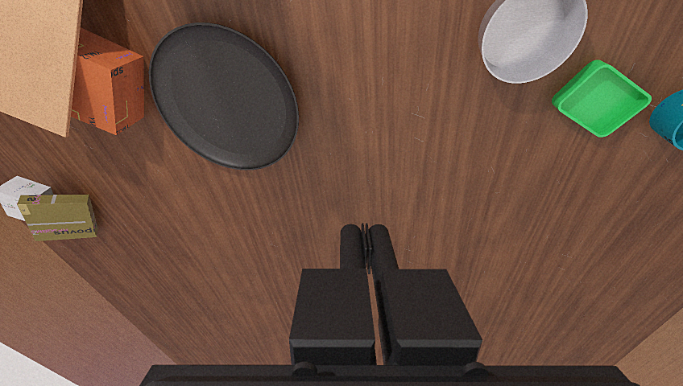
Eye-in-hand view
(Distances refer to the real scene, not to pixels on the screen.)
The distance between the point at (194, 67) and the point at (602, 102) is 404 mm.
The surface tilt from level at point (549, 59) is 83 degrees.
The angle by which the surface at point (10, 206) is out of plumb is 90 degrees.
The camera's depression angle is 50 degrees.
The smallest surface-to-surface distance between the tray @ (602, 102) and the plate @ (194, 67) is 250 mm.
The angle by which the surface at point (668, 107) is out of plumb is 3 degrees.
